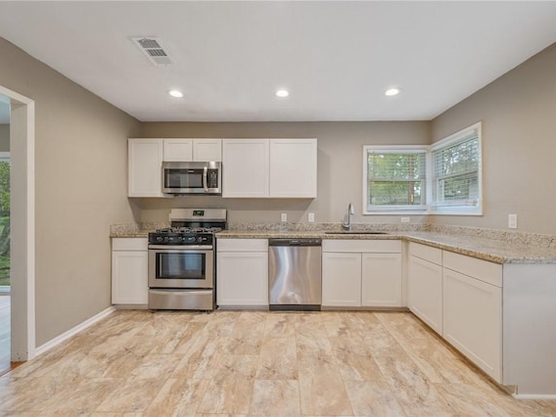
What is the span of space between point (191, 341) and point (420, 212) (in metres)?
3.30

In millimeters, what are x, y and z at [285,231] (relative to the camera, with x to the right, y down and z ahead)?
(102, 319, 3818)

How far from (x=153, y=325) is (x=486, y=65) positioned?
397cm

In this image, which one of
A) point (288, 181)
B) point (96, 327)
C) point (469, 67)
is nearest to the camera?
point (469, 67)

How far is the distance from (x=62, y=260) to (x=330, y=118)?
3.41 m

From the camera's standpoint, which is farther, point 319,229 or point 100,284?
point 319,229

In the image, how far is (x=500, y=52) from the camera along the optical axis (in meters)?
2.13

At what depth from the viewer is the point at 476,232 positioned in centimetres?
286

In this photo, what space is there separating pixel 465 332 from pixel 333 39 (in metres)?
2.42

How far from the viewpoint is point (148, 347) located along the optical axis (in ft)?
8.00

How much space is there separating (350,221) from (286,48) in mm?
2454

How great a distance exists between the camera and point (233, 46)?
6.82ft

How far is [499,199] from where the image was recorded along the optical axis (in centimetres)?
256

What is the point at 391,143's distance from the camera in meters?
3.87

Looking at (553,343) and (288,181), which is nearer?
(553,343)

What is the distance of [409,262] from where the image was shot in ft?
10.4

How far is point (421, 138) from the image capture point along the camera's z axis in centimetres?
386

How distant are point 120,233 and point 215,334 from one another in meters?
1.74

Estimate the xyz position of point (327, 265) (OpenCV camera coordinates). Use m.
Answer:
(0.59, 0.68, 3.28)

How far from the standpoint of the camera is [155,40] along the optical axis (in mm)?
2003

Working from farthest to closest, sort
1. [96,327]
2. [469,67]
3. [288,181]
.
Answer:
[288,181] > [96,327] > [469,67]

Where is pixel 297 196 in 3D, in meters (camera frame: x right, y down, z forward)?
(0.25, -0.16, 3.65)

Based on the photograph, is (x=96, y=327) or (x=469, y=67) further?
(x=96, y=327)
